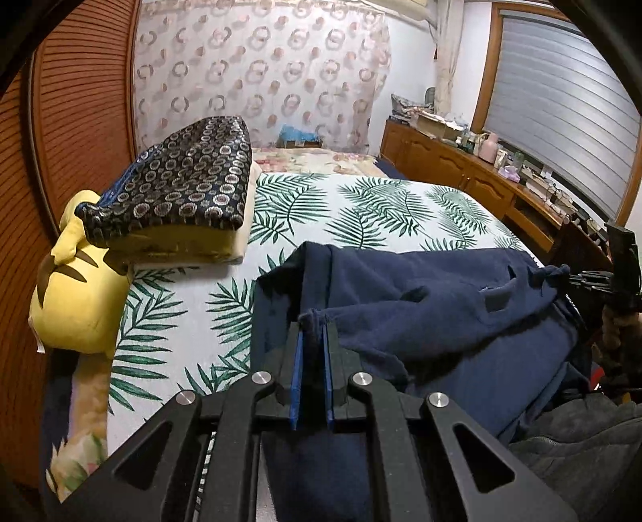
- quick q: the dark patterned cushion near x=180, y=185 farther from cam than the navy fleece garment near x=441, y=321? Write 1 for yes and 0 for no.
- 1
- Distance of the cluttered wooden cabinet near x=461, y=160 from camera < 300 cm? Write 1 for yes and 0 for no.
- 1
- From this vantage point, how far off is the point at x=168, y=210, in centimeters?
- 18.5 cm
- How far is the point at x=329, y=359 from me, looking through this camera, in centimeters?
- 8.8 cm
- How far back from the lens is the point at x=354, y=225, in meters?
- 0.321 m
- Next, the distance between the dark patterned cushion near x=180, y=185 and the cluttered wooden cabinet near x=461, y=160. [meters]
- 1.776 m
